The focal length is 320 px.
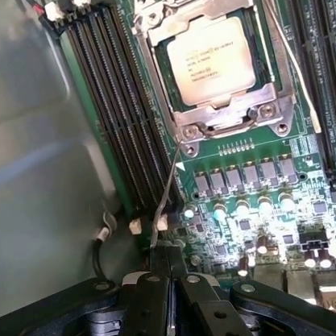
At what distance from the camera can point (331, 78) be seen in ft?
0.56

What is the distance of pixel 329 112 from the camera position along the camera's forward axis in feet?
0.58

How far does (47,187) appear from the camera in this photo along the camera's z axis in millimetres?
178

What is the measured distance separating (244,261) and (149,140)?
107 millimetres

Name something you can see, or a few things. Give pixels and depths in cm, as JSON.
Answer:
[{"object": "thin metal socket lever", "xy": [167, 188], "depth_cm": 21.6}, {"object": "cpu", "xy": [212, 60], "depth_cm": 17.9}, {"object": "metal-framed socket", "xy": [162, 20], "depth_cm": 18.1}]

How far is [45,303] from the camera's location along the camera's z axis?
90 mm

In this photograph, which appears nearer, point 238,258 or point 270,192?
point 270,192

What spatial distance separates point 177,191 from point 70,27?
0.416ft

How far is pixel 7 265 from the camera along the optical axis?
14.3cm

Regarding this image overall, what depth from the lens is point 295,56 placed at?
0.565 ft

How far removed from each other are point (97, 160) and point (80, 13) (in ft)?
0.32

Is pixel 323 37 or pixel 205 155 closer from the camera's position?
pixel 323 37

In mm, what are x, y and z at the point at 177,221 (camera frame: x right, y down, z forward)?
(6, 36, 217)

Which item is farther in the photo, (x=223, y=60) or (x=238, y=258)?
(x=238, y=258)

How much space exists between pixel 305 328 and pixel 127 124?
160mm

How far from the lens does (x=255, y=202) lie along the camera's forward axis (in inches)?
8.24

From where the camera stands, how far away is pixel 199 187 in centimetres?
21.1

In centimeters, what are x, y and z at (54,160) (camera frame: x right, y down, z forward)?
(-6.9, -0.4, 18.6)
